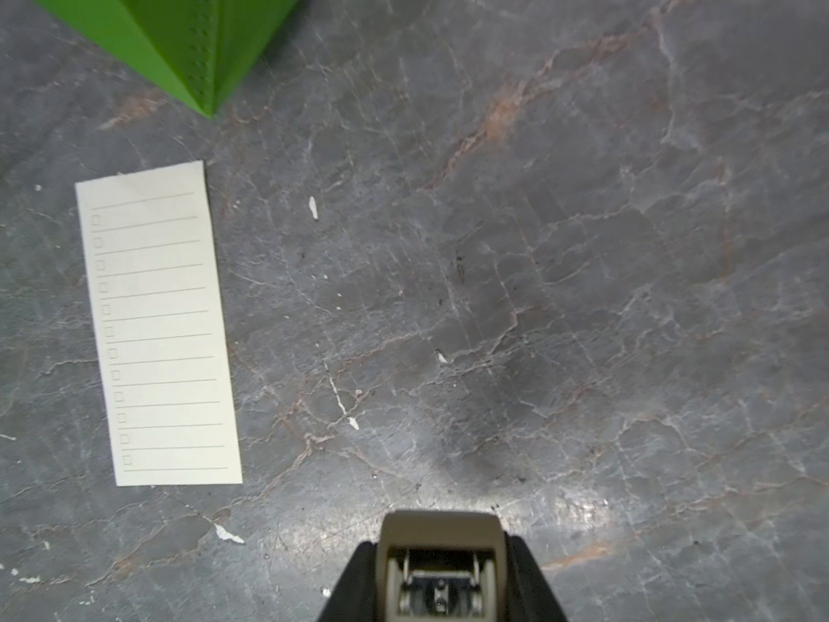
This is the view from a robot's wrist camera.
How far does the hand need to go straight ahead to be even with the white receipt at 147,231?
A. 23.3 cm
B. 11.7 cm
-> B
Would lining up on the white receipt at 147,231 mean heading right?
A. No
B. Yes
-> A
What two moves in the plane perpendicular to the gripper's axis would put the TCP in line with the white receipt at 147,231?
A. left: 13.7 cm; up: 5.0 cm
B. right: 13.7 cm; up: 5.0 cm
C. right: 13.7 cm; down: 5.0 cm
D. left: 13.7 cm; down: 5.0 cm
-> A
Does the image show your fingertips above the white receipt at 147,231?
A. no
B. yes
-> A
